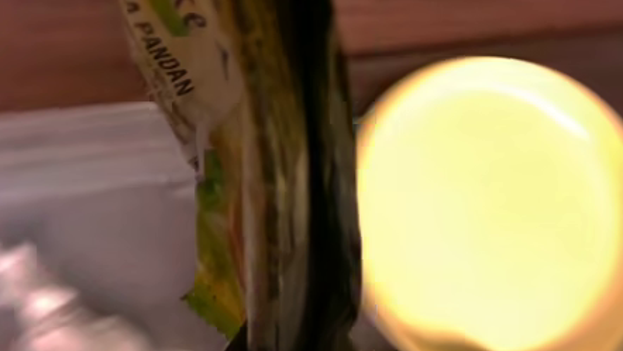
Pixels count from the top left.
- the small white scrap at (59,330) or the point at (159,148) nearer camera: the small white scrap at (59,330)
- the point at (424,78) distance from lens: 266 mm
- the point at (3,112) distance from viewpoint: 243 mm
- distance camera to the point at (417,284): 263 mm
